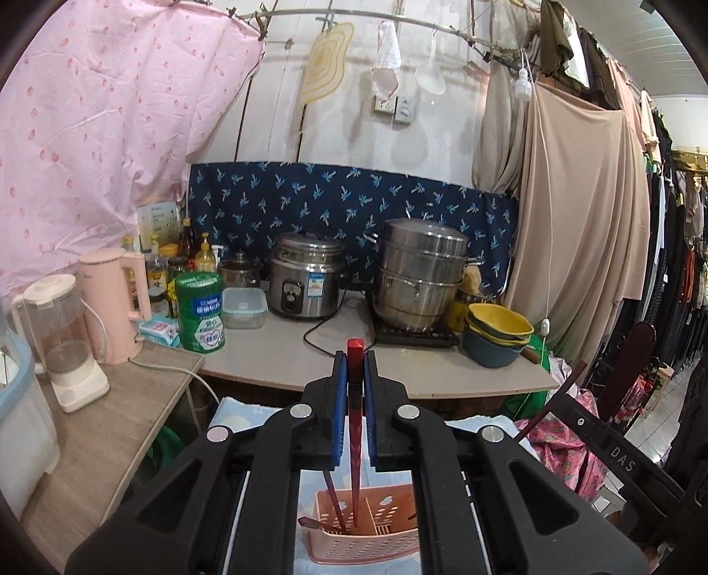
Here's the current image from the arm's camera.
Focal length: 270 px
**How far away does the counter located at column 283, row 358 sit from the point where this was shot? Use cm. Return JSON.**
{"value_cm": 66.2}

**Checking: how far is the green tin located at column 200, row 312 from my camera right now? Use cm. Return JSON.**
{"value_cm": 56.5}

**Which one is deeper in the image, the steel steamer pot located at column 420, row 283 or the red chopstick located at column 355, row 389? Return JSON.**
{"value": "steel steamer pot"}

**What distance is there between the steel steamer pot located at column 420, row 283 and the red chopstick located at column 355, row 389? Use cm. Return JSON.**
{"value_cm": 65.7}

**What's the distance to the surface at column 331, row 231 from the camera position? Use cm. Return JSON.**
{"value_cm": 106.1}

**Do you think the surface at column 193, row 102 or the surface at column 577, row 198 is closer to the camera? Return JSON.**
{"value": "surface at column 193, row 102"}

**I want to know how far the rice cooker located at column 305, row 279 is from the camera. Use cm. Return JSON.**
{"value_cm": 81.4}

